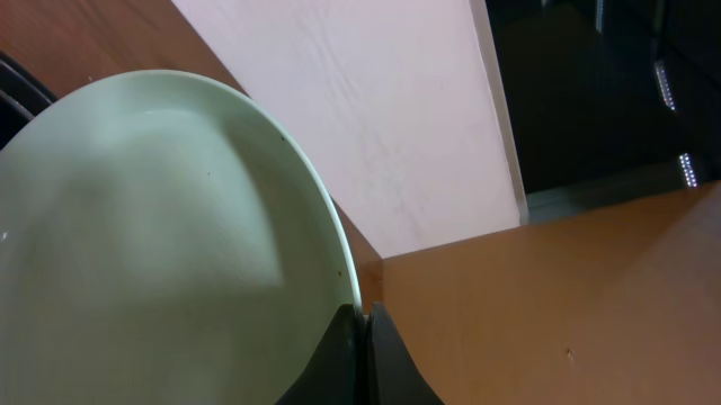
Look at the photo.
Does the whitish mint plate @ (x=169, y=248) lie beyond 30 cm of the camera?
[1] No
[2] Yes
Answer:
1
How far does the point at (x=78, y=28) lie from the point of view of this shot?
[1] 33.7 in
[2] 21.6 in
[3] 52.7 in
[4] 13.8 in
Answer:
4
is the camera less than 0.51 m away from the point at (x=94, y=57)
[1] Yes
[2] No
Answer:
1
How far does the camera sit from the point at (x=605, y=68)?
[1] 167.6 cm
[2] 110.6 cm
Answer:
2
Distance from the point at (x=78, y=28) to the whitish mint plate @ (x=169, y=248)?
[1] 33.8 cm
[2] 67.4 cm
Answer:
1
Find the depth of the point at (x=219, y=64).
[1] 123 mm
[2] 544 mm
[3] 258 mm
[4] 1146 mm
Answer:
2
